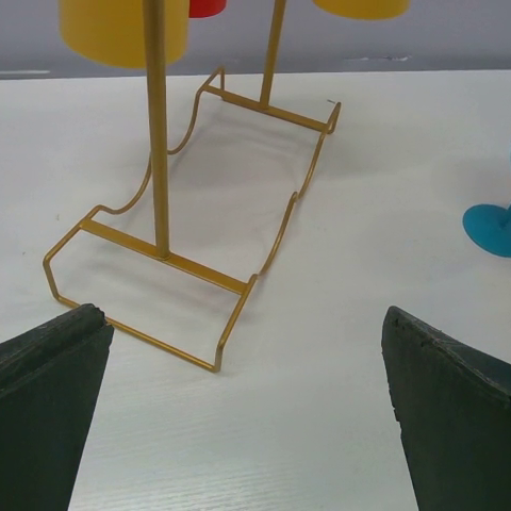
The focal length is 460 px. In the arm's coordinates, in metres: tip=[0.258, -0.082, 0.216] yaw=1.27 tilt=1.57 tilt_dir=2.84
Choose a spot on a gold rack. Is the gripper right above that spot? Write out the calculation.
Gold rack: pixel (155, 250)
Where the gripper would land: (222, 479)
Gap right in the image: about -0.063 m
Gap up in the image: about 0.151 m
Image right, in the arm's axes = (cos(yaw), sin(yaw)) = (cos(1.27), sin(1.27)) = (0.296, 0.955)
Image up, in the arm's axes = (-sin(yaw), cos(yaw)) = (-0.955, 0.296)
Move = gap right * image right + gap up * image up = -0.063 * (0.296, 0.955) + 0.151 * (-0.955, 0.296) = (-0.163, -0.015) m
New position = tip + move = (0.258, -0.082) + (-0.163, -0.015) = (0.095, -0.097) m
Distance to move = sqrt((-0.163)^2 + (-0.015)^2) = 0.164 m
Lined up (within 0.02 m)? 0.164 >= 0.02, so no
